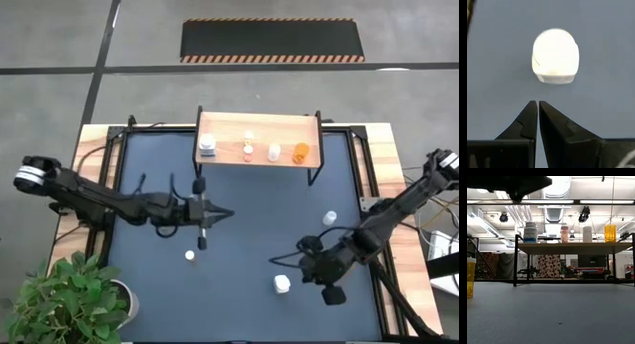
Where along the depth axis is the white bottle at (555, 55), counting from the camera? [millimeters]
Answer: about 140 millimeters
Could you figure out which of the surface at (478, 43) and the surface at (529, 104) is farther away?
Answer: the surface at (478, 43)
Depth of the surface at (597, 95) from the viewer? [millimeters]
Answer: about 208 millimeters
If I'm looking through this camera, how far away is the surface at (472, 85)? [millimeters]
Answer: about 217 millimeters
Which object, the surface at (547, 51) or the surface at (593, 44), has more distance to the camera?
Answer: the surface at (593, 44)
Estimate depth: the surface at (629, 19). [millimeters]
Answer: about 226 millimeters
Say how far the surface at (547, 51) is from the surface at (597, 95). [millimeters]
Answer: about 102 millimeters
